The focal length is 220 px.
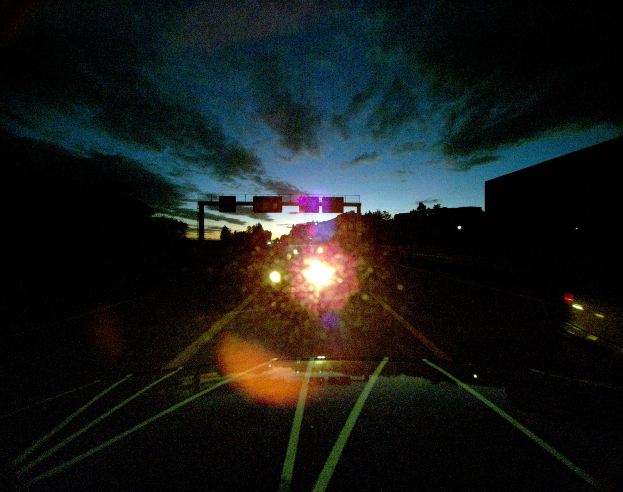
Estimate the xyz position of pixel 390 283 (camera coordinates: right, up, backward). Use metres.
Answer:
(2.99, -1.36, -8.44)

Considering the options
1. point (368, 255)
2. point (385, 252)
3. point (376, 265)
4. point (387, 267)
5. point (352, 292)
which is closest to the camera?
point (352, 292)

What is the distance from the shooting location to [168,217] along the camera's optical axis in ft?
85.6

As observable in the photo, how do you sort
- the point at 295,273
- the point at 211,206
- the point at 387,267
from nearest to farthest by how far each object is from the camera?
the point at 295,273 < the point at 387,267 < the point at 211,206

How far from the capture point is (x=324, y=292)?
5.52 meters

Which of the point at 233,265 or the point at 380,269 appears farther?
the point at 233,265

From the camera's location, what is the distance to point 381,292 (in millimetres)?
7057

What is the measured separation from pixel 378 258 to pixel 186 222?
24.3 m

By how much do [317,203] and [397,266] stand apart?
18.7m

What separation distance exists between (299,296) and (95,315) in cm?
537

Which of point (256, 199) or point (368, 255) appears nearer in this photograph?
point (368, 255)

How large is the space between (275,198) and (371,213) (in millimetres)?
39388

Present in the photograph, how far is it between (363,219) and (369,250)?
38.4 meters

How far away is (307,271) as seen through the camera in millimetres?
5810

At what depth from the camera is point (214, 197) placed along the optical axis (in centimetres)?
2919

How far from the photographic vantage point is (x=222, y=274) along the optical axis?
12770mm

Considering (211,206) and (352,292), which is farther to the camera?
(211,206)

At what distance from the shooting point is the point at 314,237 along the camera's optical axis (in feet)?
67.6

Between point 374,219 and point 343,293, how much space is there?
177ft

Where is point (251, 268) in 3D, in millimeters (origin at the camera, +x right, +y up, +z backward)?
(-4216, -1402, -15117)

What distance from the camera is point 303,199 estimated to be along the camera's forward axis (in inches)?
1203

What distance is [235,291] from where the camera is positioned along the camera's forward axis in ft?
26.0

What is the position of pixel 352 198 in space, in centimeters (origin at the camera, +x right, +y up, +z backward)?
(545, 680, -2988)
